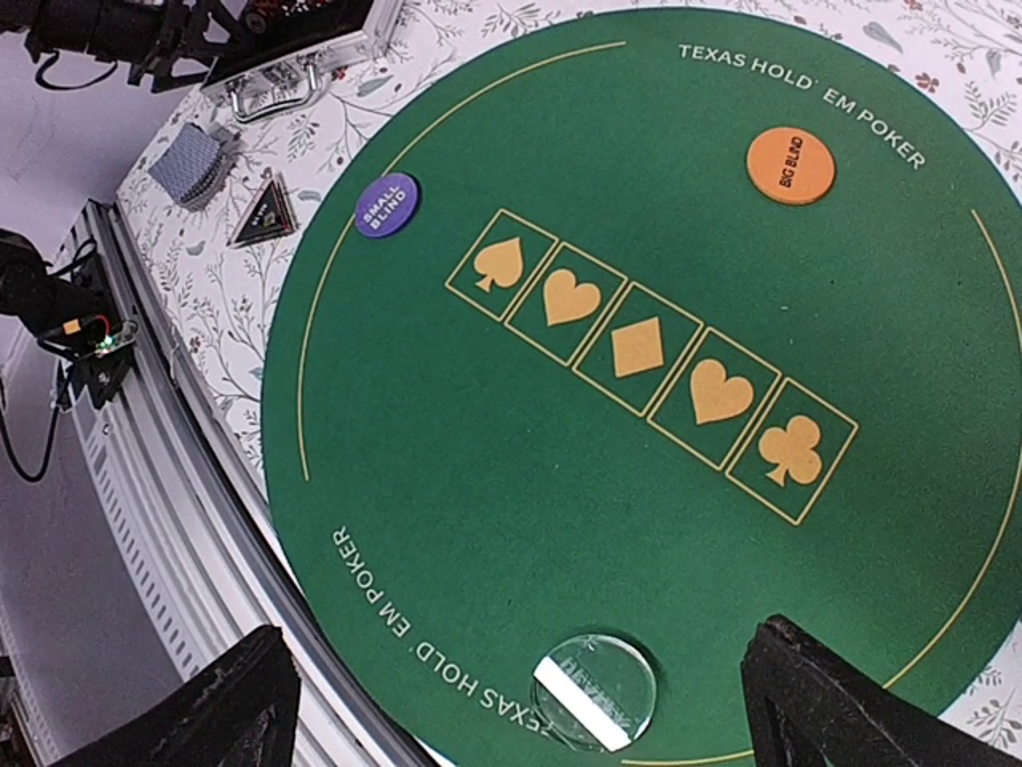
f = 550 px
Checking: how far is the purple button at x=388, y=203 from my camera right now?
roughly 33 cm
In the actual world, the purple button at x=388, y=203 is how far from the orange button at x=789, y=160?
roughly 24 cm
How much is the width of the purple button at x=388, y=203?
roughly 5 cm
